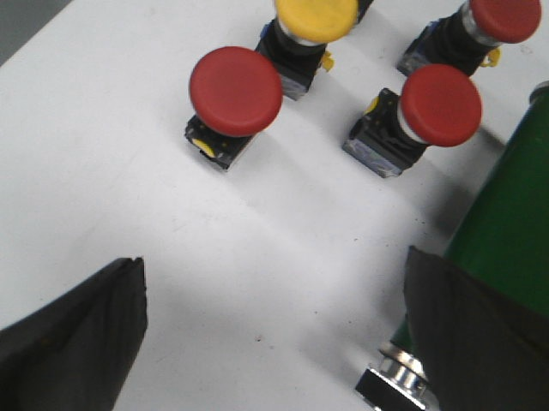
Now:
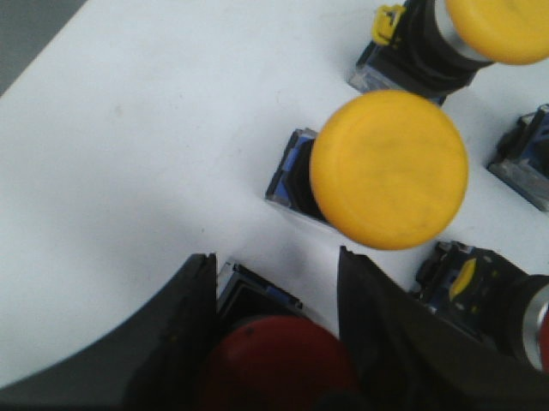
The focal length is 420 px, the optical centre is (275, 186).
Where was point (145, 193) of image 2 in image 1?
[170, 64]
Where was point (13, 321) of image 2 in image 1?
[79, 135]
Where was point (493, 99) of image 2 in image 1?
[403, 25]
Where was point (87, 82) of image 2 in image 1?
out of view
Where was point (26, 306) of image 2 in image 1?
[89, 127]
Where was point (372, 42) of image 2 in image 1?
out of view
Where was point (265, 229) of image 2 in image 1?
hidden
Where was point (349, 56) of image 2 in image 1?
out of view
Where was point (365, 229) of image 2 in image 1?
[304, 24]
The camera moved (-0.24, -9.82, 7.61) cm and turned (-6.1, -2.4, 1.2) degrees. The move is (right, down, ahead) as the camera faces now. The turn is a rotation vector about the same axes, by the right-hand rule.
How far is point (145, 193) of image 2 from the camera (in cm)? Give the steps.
In image 1: (170, 64)
Lens distortion: small
With the camera's turn undone = (170, 64) rotated by (6.1, 2.4, -1.2) degrees = (182, 17)
Parallax in y = 17 − 193 = -176 px
Pixels from centre = 17 − 186 = -169 px
Depth = (focal length × move down − pixels from centre × move ahead) ÷ parallax = (420 × (-9.82) − (-169) × 7.61) ÷ (-176) = (-4124.4 − (-1286.09)) ÷ (-176) = -2838.31 ÷ (-176) = 16.1 cm
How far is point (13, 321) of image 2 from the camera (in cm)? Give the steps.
In image 1: (79, 135)
Lens distortion: small
With the camera's turn undone = (79, 135) rotated by (6.1, 2.4, -1.2) degrees = (95, 94)
Parallax in y = 94 − 321 = -227 px
Pixels from centre = 94 − 186 = -92 px
Depth = (focal length × move down − pixels from centre × move ahead) ÷ parallax = (420 × (-9.82) − (-92) × 7.61) ÷ (-227) = (-4124.4 − (-700.12)) ÷ (-227) = -3424.28 ÷ (-227) = 15.1 cm
